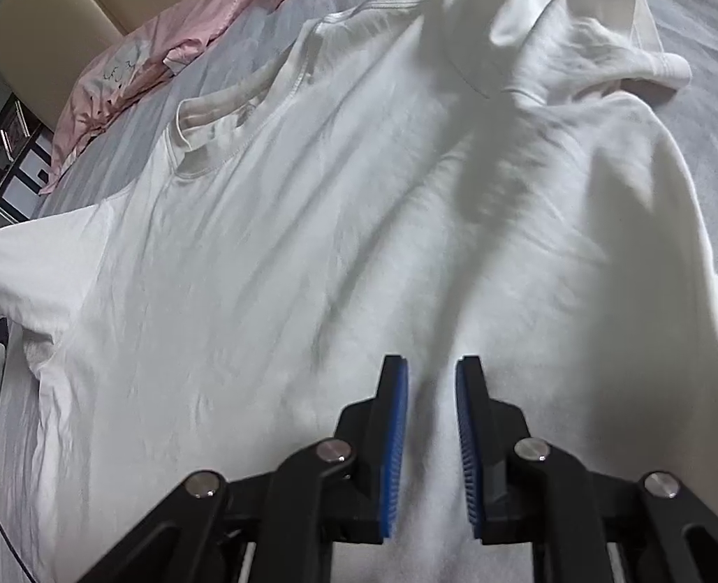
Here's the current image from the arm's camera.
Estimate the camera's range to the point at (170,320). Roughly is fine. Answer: 0.26 meters
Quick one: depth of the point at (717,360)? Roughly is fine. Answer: 0.08 meters
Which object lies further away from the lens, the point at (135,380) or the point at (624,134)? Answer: the point at (135,380)
